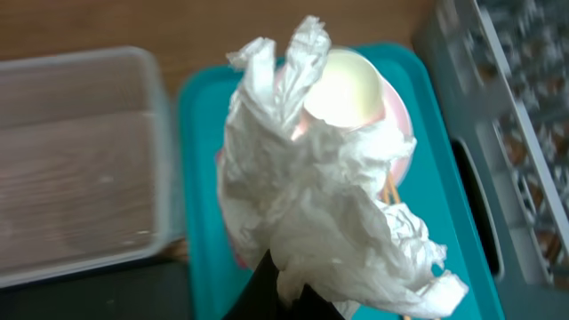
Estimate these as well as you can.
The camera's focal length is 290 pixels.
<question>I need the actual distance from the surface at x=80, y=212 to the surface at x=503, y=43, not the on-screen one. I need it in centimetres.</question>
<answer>47.9 centimetres.</answer>
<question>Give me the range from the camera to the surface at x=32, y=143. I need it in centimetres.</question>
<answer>33.8 centimetres.</answer>
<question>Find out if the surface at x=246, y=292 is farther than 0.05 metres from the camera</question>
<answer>Yes.</answer>
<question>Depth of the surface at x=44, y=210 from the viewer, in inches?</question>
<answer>12.5 inches.</answer>
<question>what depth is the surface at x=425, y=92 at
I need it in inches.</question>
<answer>13.8 inches.</answer>
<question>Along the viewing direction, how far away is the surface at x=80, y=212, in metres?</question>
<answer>0.319 metres.</answer>
